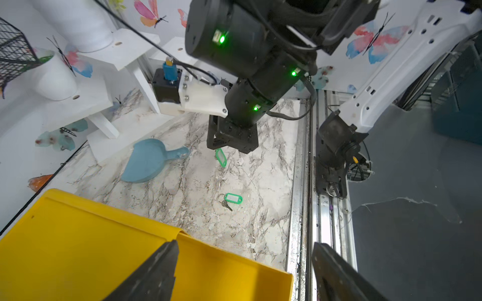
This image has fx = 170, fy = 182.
How far forward, along the gripper's axis, is the green tag seen at <221, 157> from the tips of the jaws?
=> 279mm.
Please estimate the fingertips' distance from the yellow drawer seen at <91, 247>.
=> 198mm.
I need to center on the green tag seen at <221, 157>. Shift left or right?
=> Left.
